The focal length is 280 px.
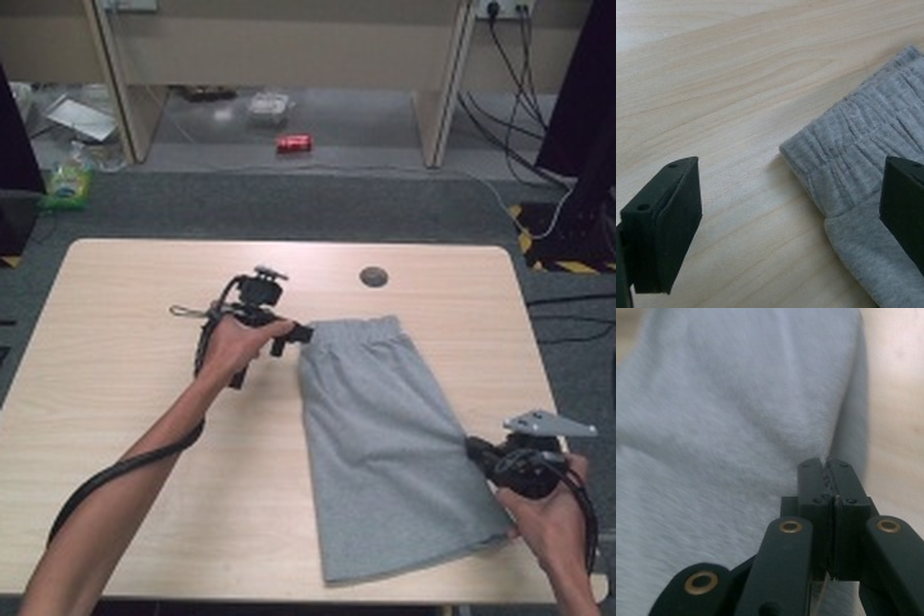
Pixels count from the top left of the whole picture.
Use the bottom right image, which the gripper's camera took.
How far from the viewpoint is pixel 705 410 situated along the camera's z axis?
19.9 cm

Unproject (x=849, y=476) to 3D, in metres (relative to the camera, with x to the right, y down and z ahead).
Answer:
(0.028, 0.005, 0.097)

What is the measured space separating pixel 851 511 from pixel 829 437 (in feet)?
0.306

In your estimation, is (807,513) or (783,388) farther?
(783,388)

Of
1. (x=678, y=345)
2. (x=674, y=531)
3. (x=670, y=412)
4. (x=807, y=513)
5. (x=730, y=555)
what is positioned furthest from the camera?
(x=678, y=345)

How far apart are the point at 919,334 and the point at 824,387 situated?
0.323ft

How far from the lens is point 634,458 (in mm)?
194

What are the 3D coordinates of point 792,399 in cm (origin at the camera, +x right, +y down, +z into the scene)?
(1.5, -4.1, 18.4)

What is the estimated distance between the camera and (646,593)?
5.88 inches

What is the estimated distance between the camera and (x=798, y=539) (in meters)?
0.067

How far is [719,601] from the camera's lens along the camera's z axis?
53 millimetres

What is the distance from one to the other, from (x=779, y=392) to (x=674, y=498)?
95 mm

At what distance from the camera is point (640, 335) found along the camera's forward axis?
0.839 ft

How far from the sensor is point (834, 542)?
7.9 centimetres

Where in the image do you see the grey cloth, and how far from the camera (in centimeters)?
(719, 405), 19.9 centimeters

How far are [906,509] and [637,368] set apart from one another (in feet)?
0.747

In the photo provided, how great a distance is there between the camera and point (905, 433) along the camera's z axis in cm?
16.7

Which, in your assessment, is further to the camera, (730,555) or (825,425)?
(825,425)
